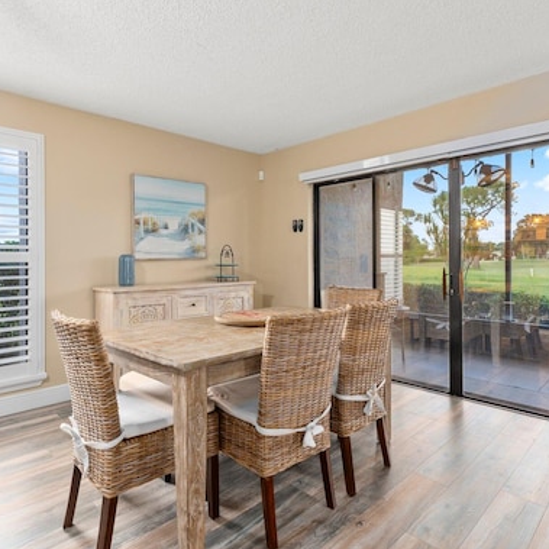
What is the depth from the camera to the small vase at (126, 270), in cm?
377.5
